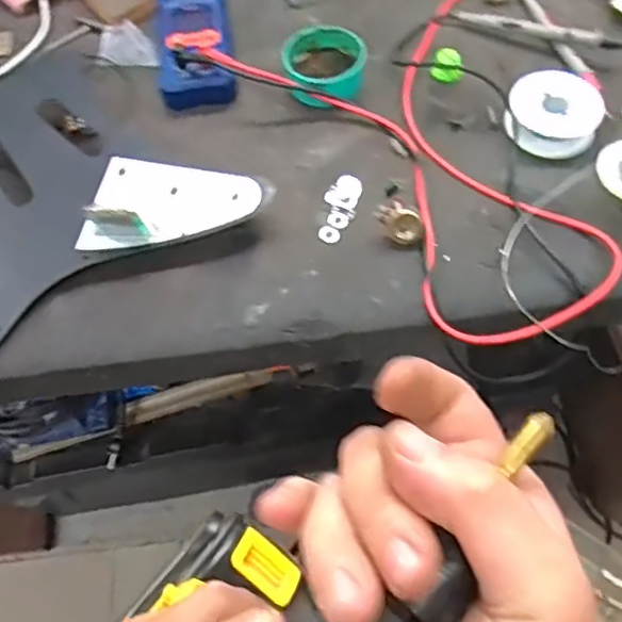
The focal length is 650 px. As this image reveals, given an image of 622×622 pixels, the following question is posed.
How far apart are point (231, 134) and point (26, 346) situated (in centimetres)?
21.2

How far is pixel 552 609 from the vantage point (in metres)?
0.184

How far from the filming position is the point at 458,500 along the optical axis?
0.189 meters

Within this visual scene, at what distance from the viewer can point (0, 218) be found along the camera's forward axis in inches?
17.33

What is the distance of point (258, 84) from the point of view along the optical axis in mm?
514

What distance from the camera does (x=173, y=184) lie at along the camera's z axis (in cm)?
44.1

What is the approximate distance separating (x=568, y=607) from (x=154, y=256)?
331mm

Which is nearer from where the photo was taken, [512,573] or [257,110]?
[512,573]

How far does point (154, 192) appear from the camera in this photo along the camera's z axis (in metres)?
0.441

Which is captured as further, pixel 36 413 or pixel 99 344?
pixel 36 413

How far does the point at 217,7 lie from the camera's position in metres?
0.525

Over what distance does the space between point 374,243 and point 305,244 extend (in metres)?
0.047

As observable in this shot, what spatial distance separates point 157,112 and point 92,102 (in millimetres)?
52

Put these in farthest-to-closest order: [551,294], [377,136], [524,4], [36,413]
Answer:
1. [36,413]
2. [524,4]
3. [377,136]
4. [551,294]

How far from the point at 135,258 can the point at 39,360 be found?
0.294 feet

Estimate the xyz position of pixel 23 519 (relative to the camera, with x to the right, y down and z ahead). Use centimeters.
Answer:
(-53.9, 39.1, 121.8)

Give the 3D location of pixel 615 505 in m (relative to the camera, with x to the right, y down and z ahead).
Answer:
(0.490, 0.313, 1.046)

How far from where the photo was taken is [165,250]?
0.438 meters

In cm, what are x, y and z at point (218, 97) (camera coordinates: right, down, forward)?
(-7.1, -16.5, 50.2)

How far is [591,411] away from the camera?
3.321 feet

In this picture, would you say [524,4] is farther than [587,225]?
Yes

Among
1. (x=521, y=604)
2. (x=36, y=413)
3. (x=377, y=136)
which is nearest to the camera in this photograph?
(x=521, y=604)
